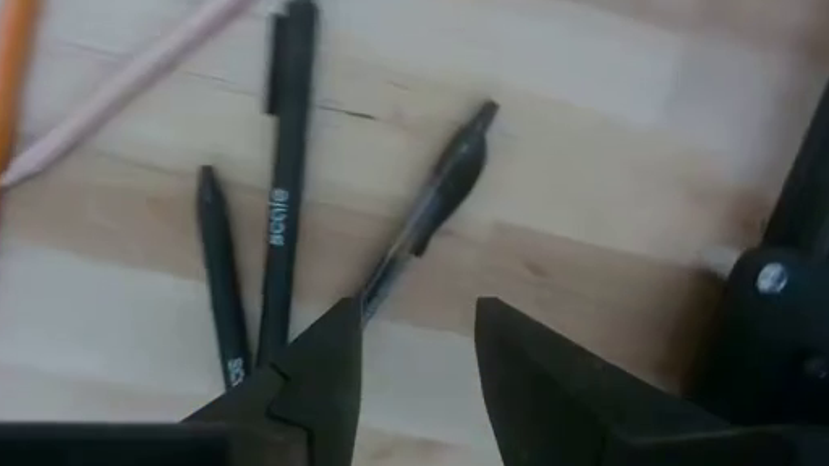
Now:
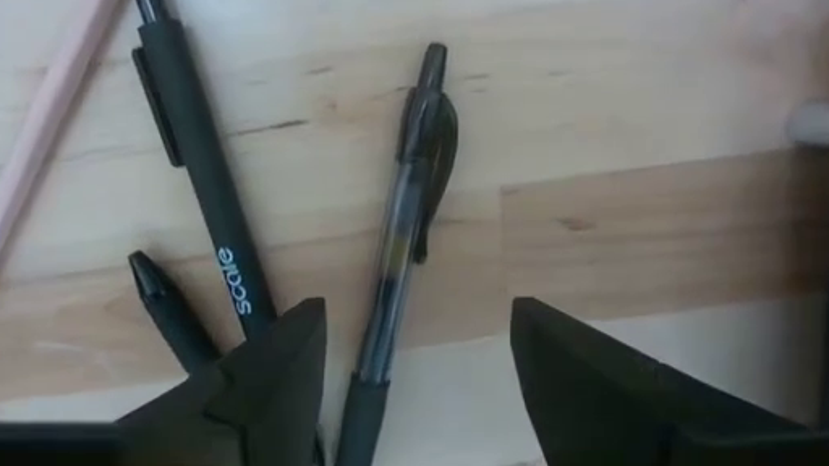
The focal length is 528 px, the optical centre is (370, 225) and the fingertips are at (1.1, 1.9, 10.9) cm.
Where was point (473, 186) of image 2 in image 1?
[477, 213]
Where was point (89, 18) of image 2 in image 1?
out of view
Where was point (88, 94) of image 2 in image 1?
[222, 31]
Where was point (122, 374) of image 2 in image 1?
[147, 258]
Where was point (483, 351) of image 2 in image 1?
[445, 343]
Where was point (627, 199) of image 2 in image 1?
[577, 264]
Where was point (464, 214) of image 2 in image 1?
[463, 232]
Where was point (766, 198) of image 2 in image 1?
[667, 298]
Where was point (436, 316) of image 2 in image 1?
[416, 301]
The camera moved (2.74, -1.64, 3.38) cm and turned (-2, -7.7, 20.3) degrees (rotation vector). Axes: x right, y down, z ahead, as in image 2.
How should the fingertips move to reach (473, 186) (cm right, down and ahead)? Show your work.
In image 1: (477, 213)
Lens distortion: small
Without the rotation = (477, 213) rotated by (2, 7.7, -20.3) degrees = (538, 144)
Disparity in x = 538 - 473 = 65 px
Pixels from centre = 538 - 370 = 168 px
Depth = (focal length * move right - pixels from centre * move ahead) / disparity = (528 * 2.74 - 168 * 3.38) / 65 = (1446.72 - 567.84) / 65 = 878.88 / 65 = 13.5 cm
Right of the camera = (x - centre x) * depth / focal length = (473 - 370) * 13.5 / 528 = 2.6 cm
Down from the camera = (y - centre y) * depth / focal length = (186 - 225) * 13.5 / 528 = -1.0 cm
From the fingertips = (right, down, depth) - fingertips = (2.6, -1.0, 13.5) - (1.1, 1.9, 10.9) = (1.5, -2.9, 2.6) cm
Between the fingers? no
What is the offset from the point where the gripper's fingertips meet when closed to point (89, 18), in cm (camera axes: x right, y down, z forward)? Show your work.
In image 1: out of view, so can't triangulate
Depth ~ 12.4 cm
Right of the camera = (x - centre x) * depth / focal length = (89 - 370) * 12.4 / 528 = -6.6 cm
Down from the camera = (y - centre y) * depth / focal length = (18 - 225) * 12.4 / 528 = -4.9 cm
From the fingertips = (right, down, depth) - fingertips = (-6.6, -4.9, 12.4) - (1.1, 1.9, 10.9) = (-7.7, -6.8, 1.5) cm
Between the fingers? no
